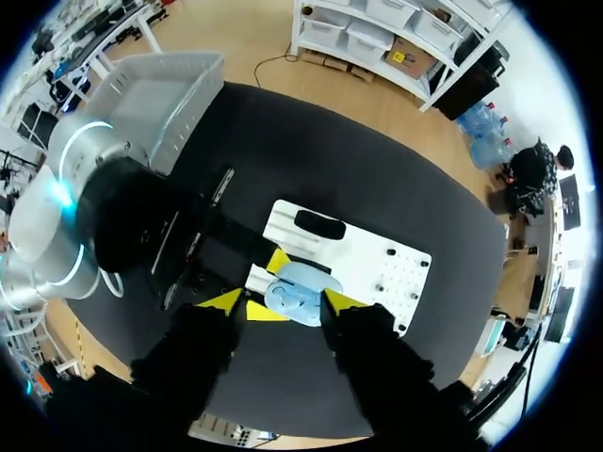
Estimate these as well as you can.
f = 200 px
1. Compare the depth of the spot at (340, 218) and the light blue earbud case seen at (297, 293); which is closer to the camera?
The light blue earbud case seen at (297, 293).
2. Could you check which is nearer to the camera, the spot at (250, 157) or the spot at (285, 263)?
The spot at (285, 263).
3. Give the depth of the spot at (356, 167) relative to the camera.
31.1 centimetres.
